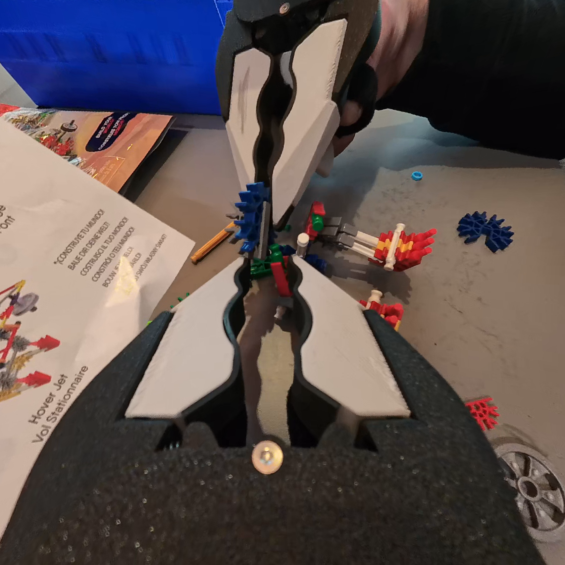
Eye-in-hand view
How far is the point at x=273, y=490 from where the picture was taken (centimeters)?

I'd say 4.7 centimeters.

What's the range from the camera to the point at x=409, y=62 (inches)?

Somewhere near 7.8 inches.

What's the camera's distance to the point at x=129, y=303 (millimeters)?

About 93 millimeters.

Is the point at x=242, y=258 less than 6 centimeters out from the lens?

nope

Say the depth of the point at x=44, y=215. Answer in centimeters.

About 8.5 centimeters.

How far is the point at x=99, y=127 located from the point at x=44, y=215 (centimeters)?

The distance is about 26.6 centimeters.

